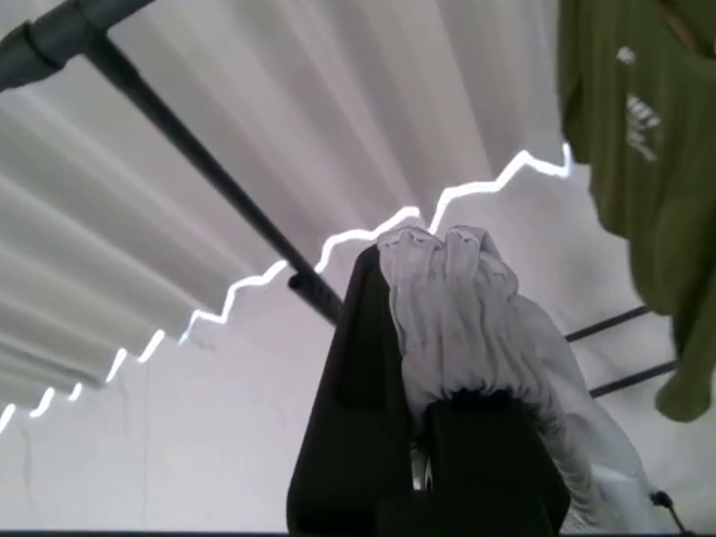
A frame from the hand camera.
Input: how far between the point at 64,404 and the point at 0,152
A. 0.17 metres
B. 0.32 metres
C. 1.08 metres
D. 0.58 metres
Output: C
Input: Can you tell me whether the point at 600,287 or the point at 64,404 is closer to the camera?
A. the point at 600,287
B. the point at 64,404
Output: A
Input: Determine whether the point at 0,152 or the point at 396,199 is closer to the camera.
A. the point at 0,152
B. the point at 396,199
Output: A
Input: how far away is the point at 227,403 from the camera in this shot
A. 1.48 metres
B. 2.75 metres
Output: A
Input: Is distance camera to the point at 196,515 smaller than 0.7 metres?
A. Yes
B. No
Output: B
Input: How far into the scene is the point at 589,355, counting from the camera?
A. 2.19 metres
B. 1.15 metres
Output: B
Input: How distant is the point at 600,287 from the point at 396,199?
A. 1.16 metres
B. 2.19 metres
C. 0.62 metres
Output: C
